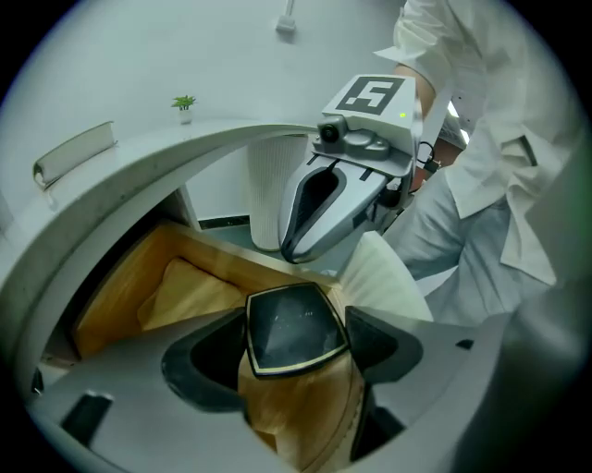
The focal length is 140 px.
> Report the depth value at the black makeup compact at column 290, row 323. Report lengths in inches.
Roughly 3.5 in
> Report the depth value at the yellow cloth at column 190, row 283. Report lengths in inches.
Roughly 8.1 in
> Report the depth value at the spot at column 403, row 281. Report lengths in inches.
Roughly 3.3 in
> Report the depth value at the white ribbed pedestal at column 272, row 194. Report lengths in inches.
Roughly 26.5 in
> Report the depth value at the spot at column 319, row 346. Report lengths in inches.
Roughly 3.0 in
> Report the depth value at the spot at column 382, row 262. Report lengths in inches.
Roughly 4.0 in
